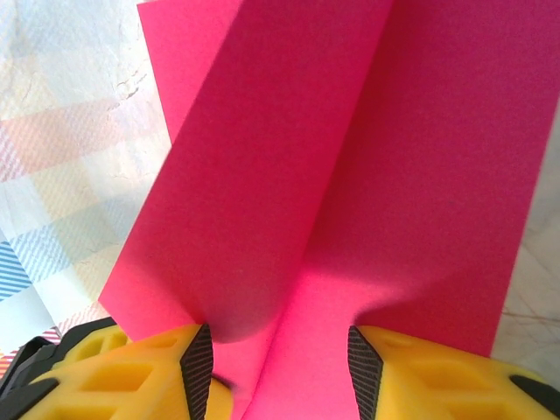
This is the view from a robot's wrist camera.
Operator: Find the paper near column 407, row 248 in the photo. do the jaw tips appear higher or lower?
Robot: lower
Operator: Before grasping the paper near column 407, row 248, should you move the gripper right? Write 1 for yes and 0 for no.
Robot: 1
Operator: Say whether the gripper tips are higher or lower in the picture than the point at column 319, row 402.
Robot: higher
